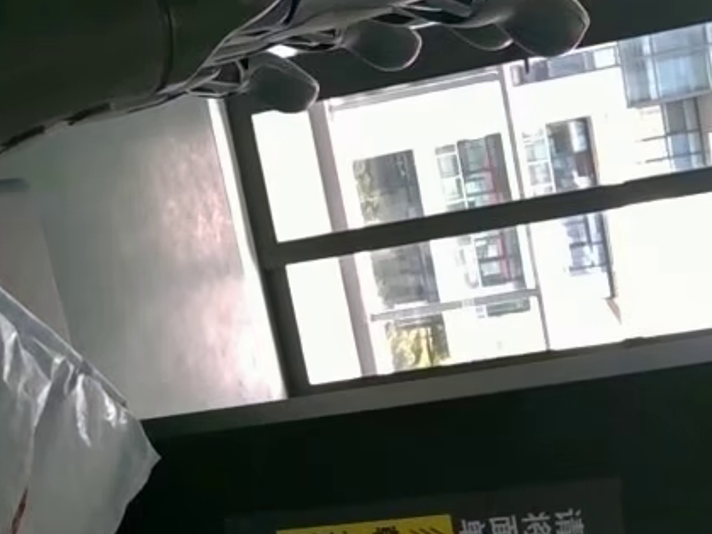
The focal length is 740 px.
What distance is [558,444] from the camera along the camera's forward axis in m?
0.303

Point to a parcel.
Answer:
(29, 434)

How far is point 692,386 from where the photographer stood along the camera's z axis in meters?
0.288

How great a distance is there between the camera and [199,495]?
0.345 m

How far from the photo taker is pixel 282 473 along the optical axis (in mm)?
334

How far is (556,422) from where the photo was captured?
11.90 inches

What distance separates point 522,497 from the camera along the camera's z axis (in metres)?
0.311

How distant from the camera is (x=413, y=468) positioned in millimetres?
319

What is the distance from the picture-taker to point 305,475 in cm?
33.2
